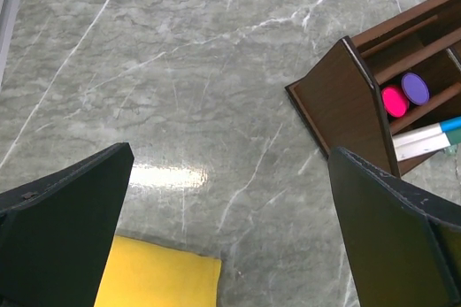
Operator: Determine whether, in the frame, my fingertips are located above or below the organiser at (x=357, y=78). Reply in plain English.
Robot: The fingertips appear below the organiser at (x=357, y=78) in the frame.
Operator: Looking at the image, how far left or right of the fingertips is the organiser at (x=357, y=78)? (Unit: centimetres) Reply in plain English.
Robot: The left/right gap between the gripper fingers and the organiser at (x=357, y=78) measures 9.2 centimetres to the right.
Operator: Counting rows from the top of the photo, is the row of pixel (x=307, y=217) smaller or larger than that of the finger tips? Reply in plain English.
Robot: The row number is larger for pixel (x=307, y=217).
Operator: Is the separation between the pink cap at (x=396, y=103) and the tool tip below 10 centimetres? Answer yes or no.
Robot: No.
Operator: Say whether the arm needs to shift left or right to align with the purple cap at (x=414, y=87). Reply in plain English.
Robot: For alignment with the purple cap at (x=414, y=87), the direction of travel is right.
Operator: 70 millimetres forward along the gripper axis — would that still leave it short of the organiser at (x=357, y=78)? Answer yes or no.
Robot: Yes.
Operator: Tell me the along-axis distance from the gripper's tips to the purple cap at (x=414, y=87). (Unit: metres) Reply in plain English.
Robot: Only counting the approach direction, the purple cap at (x=414, y=87) is forward of the fingertip plane by 0.102 metres.
